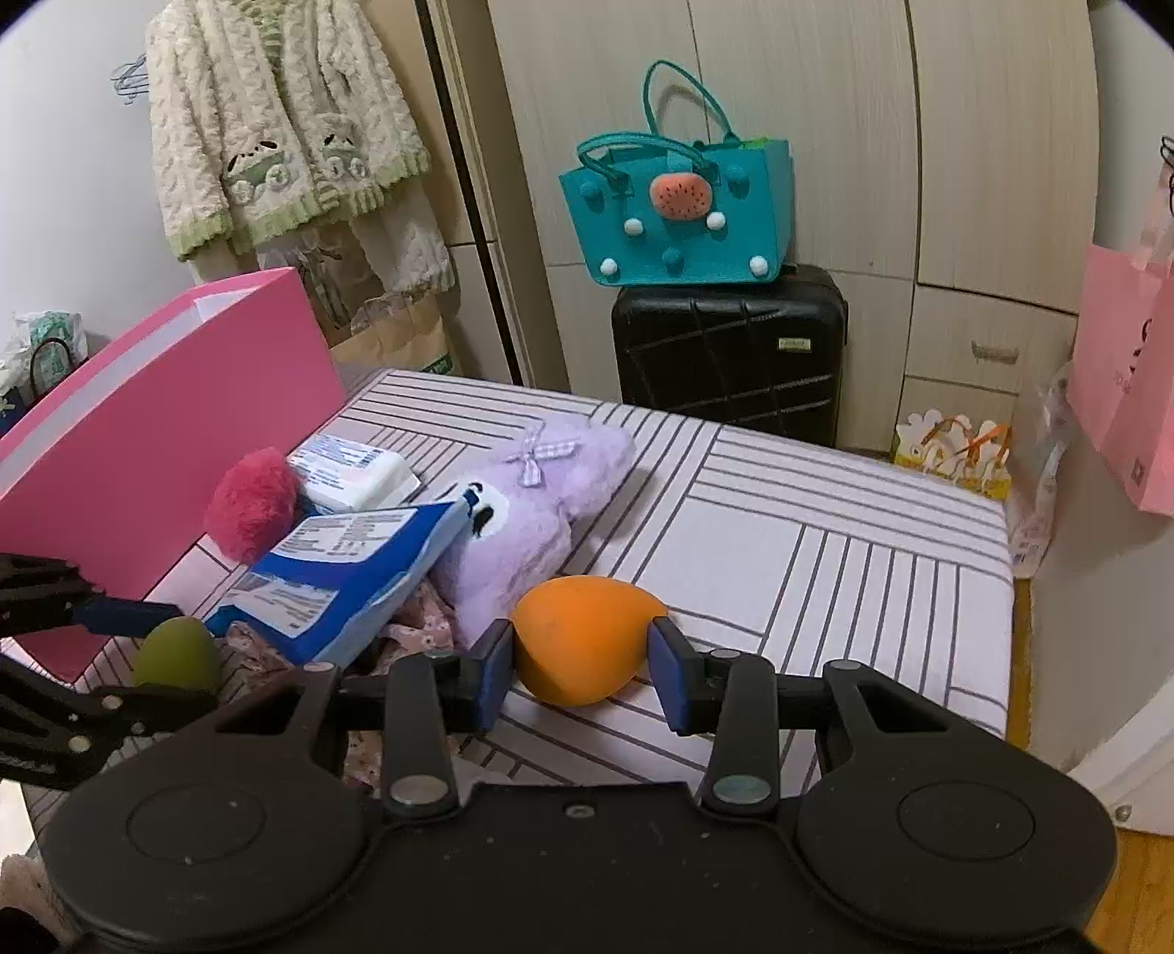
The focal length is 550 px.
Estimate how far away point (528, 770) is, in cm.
15.4
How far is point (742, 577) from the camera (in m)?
0.197
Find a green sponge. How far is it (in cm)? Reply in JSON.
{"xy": [181, 657], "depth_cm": 16.8}
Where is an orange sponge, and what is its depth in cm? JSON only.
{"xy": [580, 643], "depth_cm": 14.8}
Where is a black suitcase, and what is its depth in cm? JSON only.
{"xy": [752, 356], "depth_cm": 71.9}
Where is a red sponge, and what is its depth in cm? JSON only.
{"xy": [250, 511], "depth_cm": 23.0}
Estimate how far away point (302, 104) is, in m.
0.711
